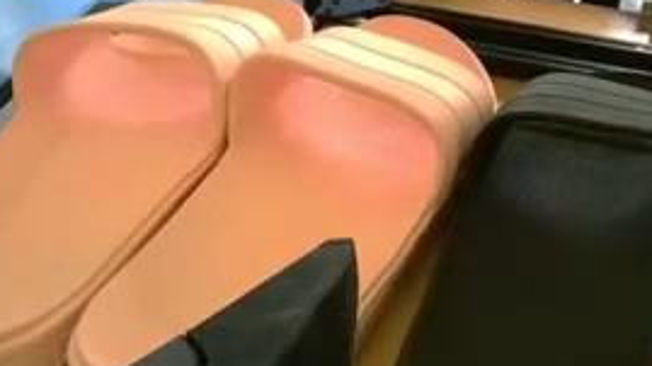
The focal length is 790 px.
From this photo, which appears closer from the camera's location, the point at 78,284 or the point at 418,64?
the point at 78,284

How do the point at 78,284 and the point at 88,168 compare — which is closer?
the point at 78,284

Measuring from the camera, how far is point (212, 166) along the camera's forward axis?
32.5 cm

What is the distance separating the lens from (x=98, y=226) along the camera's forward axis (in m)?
0.291

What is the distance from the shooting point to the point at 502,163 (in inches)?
11.97

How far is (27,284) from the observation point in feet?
0.881

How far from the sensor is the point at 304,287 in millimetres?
89

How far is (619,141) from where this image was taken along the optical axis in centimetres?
29.6

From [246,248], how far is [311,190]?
0.040 meters

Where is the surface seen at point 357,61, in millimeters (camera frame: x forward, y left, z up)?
(311, -13, 48)

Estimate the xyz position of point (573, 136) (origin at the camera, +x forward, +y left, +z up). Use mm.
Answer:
(303, -99, 18)

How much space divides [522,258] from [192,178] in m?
0.131

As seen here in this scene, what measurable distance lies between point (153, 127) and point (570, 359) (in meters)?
0.188

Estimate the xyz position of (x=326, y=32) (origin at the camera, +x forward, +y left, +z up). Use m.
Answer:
(0.343, -0.001, 0.066)

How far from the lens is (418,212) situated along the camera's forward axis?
296 mm

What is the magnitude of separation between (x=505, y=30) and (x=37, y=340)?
575 mm

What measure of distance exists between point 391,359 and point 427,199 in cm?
6.1

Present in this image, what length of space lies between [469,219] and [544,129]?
5.2 cm

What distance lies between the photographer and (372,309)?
273 millimetres

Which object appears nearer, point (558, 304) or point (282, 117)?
point (558, 304)

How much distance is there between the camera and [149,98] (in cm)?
33.0
